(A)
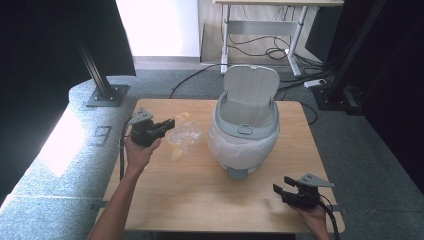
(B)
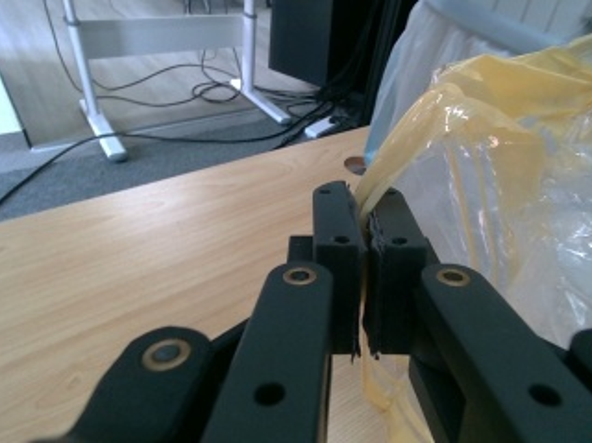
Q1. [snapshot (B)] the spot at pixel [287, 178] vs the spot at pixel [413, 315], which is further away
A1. the spot at pixel [287, 178]

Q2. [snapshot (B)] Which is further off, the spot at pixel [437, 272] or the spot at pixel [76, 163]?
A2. the spot at pixel [76, 163]

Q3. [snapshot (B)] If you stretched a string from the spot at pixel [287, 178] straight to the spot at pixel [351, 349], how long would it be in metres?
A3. 0.426 m

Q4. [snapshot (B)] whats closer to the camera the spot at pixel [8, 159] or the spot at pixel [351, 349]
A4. the spot at pixel [351, 349]

